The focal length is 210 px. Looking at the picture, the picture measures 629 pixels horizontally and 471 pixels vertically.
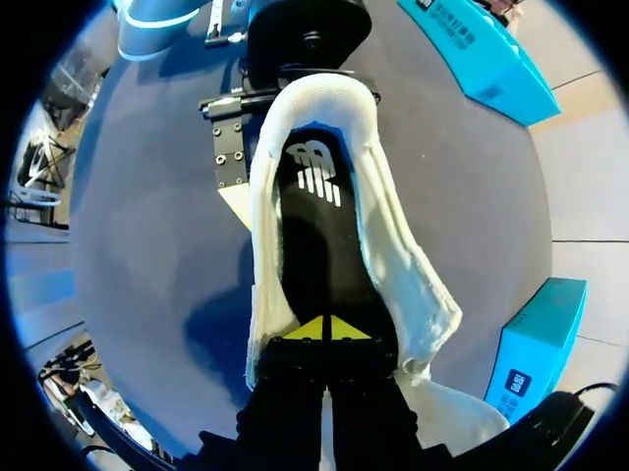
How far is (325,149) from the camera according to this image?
13.0 cm

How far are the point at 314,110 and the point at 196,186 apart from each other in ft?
0.473

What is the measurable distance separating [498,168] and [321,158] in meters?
0.309

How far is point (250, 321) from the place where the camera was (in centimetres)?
16.6

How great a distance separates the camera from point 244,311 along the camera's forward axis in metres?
0.165

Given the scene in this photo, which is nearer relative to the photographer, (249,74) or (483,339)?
(249,74)

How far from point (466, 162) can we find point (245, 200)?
0.270 m

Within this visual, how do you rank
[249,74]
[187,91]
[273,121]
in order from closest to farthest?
[273,121] → [249,74] → [187,91]

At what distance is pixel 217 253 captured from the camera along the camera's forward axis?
0.527ft

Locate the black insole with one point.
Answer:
(310, 226)

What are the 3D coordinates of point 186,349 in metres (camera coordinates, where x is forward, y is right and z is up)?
(0.151, -0.143, -0.109)

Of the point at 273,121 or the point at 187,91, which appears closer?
the point at 273,121

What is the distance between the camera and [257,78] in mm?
100

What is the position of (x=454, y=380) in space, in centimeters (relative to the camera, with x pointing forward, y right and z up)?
(22.0, 19.5, -21.4)

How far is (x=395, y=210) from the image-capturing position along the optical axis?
99 millimetres

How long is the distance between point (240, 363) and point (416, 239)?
216mm

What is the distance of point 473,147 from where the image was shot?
0.223m

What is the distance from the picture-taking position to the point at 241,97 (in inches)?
4.15
